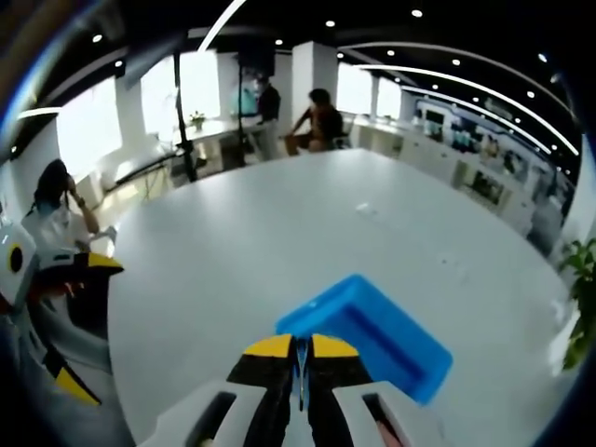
### Tell me the distance from the camera to point x=213, y=126.
A. 0.58 m
B. 1.14 m
C. 4.51 m
D. 2.27 m
D.

### Tell me the distance from the camera to point x=301, y=140.
A. 2.02 m
B. 4.29 m
C. 0.95 m
D. 9.10 m
A.

### Tell me the distance from the camera to point x=263, y=157.
A. 3.36 m
B. 2.20 m
B.

### Tell me the distance from the camera to point x=180, y=222.
A. 0.27 m
B. 0.17 m
C. 0.42 m
C.

### Tell me the distance from the camera to point x=249, y=135.
A. 0.88 m
B. 1.31 m
C. 1.95 m
C.

